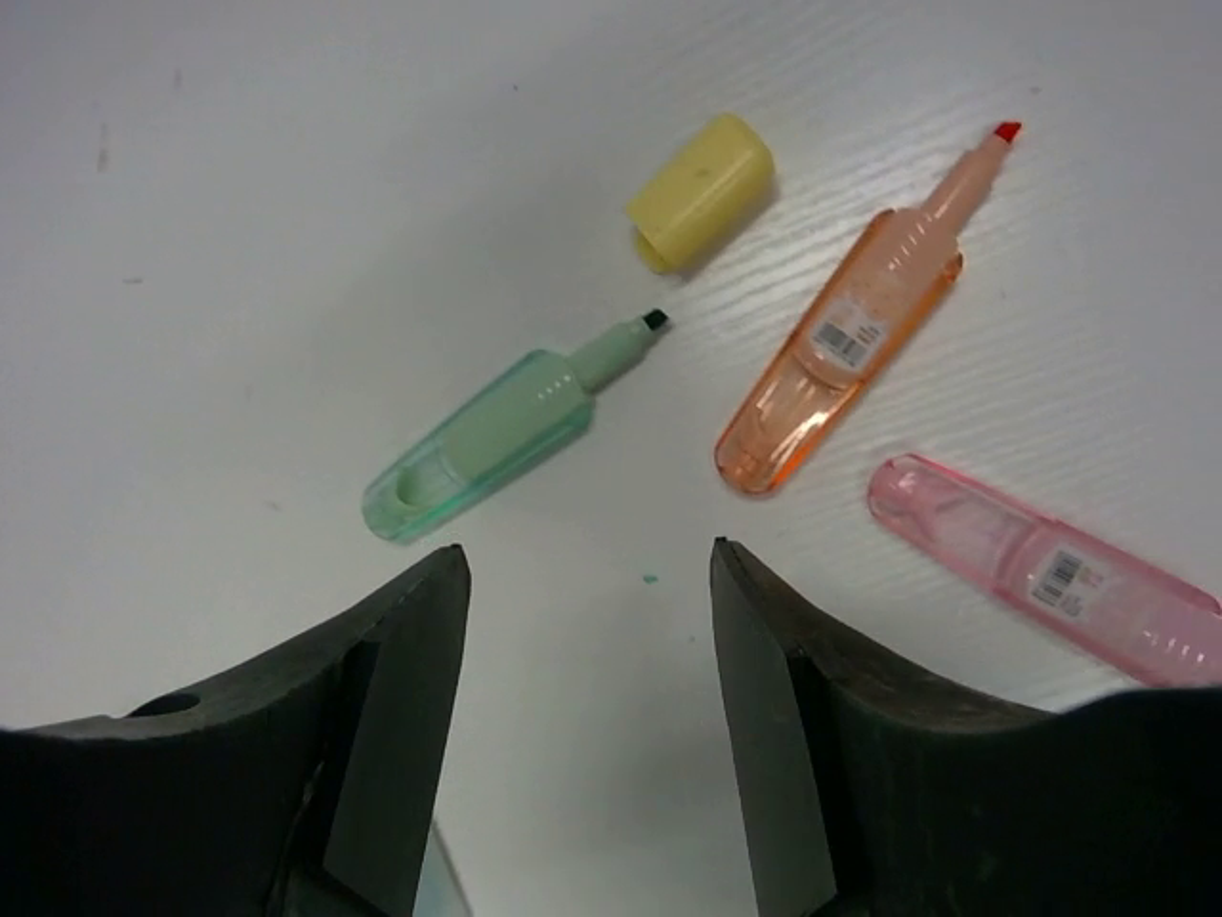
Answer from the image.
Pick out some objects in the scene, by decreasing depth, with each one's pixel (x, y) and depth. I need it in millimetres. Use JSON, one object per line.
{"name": "green highlighter", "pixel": [545, 402], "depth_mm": 226}
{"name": "yellow marker cap", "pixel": [724, 174], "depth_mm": 205}
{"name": "orange highlighter", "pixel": [905, 262], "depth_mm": 196}
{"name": "pink highlighter", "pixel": [1156, 627], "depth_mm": 184}

